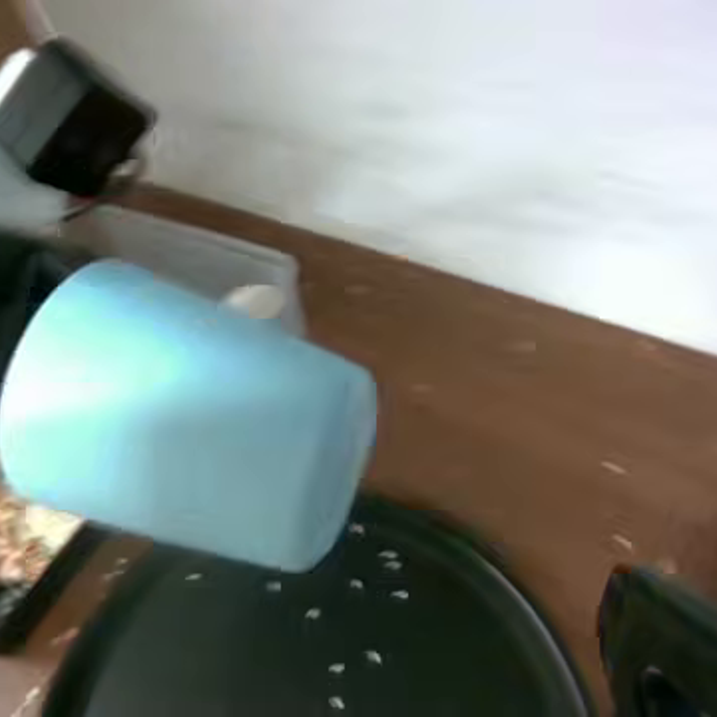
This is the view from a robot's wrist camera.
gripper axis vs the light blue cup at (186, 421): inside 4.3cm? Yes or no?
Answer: yes
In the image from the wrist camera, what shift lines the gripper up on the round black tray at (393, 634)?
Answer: right 7.8cm, down 27.9cm
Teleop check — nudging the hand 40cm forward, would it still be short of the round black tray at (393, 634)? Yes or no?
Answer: no
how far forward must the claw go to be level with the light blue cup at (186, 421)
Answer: ~6.2cm
